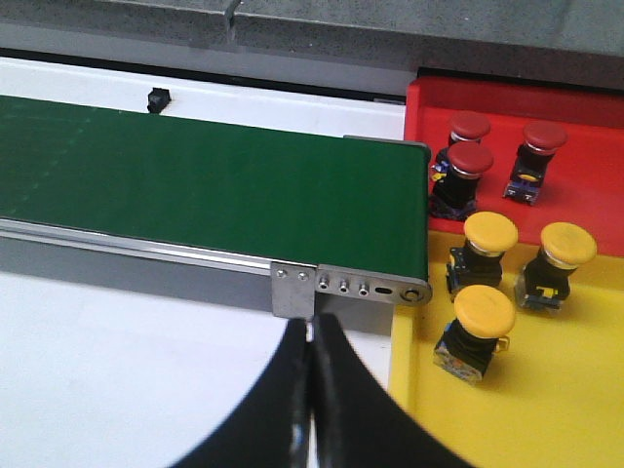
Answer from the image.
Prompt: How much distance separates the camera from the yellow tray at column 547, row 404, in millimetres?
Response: 339 mm.

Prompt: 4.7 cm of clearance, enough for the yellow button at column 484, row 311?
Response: Yes

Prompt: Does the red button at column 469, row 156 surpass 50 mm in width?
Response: No

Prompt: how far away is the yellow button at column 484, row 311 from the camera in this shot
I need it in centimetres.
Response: Approximately 30.5 cm.

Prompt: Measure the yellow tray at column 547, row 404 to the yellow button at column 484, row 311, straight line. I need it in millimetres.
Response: That's roughly 97 mm.

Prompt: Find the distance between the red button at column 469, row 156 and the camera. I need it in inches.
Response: Depth: 16.1 in.

